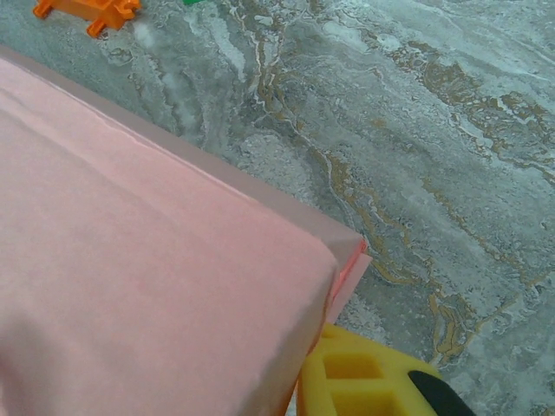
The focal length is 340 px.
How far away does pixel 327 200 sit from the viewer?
0.20 metres

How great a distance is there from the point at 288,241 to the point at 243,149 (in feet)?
0.47

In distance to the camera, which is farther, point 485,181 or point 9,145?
point 485,181

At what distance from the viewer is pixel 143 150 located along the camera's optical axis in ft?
0.34

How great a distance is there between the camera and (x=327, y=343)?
7.6 cm

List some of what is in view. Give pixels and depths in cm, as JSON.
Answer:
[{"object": "paper box", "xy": [147, 277], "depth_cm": 8.1}]

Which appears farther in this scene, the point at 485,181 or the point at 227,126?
the point at 227,126

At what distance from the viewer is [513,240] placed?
17.4 cm

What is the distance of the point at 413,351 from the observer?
0.536ft

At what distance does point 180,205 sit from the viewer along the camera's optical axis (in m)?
0.09

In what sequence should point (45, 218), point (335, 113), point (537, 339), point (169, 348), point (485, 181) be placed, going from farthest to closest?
point (335, 113)
point (485, 181)
point (537, 339)
point (45, 218)
point (169, 348)

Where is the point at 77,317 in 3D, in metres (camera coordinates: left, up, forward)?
(0.047, -0.025, 0.078)

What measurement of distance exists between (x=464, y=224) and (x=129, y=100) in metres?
0.23

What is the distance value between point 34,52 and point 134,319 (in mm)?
306

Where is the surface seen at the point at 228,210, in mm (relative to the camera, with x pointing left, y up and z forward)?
(13, 0, 91)

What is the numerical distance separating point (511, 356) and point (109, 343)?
6.79 inches

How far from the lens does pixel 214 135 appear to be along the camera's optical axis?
0.22 m

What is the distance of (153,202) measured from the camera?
0.09m
